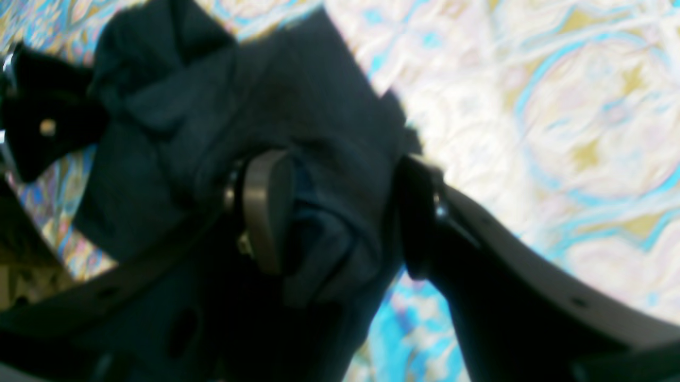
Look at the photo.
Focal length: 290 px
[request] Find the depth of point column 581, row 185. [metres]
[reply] 0.147 metres.
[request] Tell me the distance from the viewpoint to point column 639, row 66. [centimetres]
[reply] 14.4 centimetres.
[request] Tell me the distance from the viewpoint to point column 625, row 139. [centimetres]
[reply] 14.3 centimetres.
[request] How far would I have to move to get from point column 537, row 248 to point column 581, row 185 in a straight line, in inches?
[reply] 1.5 inches.
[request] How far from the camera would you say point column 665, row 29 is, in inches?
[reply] 5.6 inches.
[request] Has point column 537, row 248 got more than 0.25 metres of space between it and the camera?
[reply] No.
